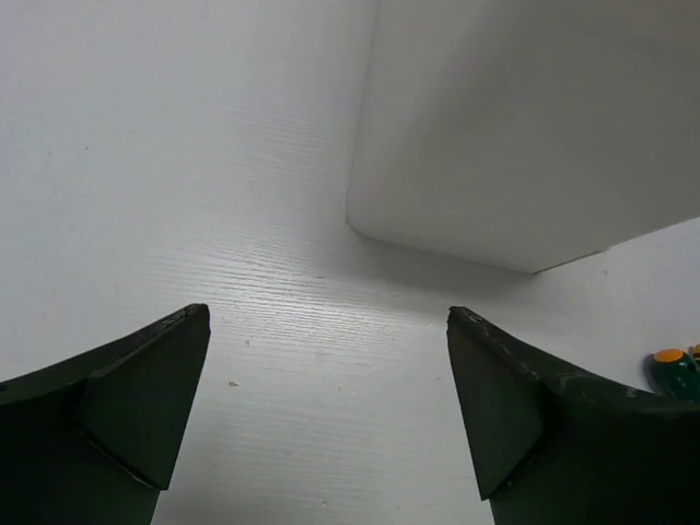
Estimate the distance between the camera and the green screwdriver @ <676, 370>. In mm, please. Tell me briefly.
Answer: Somewhere near 364mm.
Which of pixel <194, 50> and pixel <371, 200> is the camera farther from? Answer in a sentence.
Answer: That would be pixel <194, 50>.
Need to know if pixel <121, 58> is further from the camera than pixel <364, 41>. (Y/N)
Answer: N
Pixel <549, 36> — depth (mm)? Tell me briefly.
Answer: 141mm.
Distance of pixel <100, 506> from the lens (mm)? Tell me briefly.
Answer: Around 87mm.
